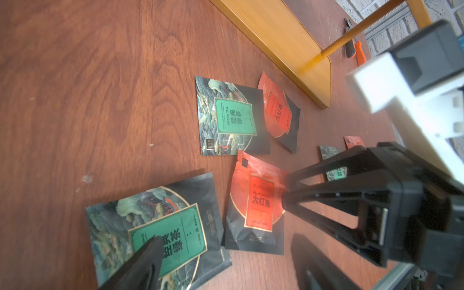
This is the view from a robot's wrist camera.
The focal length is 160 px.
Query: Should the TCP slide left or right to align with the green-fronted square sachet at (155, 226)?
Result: The side of the gripper that the green-fronted square sachet at (155, 226) is on is the left.
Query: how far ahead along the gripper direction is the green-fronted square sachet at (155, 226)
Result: In the gripper's forward direction, the gap from the tips to the green-fronted square sachet at (155, 226) measures 2.1 cm.
